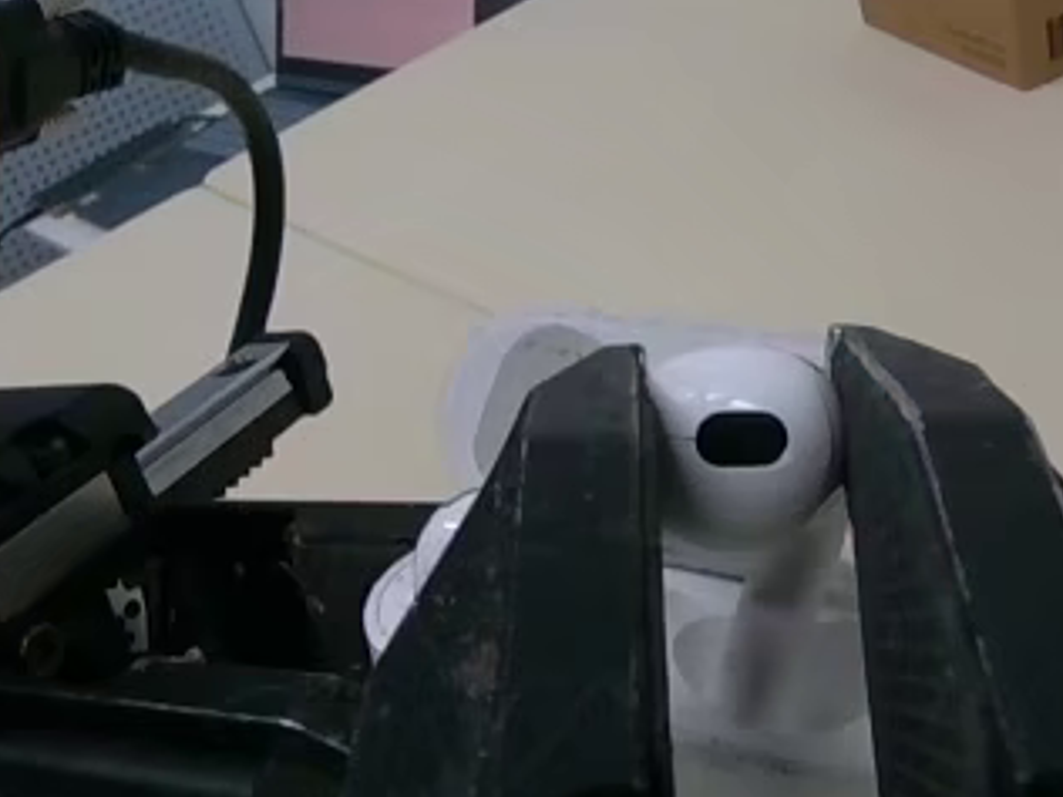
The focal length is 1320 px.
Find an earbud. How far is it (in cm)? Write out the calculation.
Location: (745, 411)
Opposite edges: (743, 348), (743, 549)
Size in the image = 549 - 348 = 201 px
True size ≈ 1.5 cm
Depth = focal length * true size / size in the image = 1320 * 1.5 / 201 = 9.9 cm
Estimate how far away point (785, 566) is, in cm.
9.9
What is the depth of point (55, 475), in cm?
14.4
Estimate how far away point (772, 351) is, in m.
0.10
